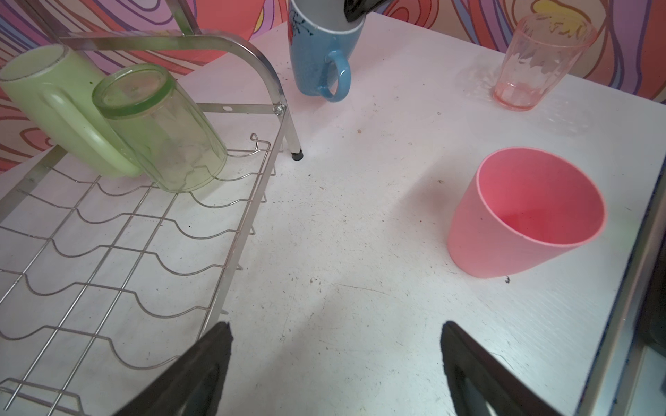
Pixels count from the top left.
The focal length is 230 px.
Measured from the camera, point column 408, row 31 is 494mm away.
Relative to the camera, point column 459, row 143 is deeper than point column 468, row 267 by 99mm.
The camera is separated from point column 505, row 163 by 193mm.
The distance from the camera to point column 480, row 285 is 231mm.
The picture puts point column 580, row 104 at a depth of 345mm.
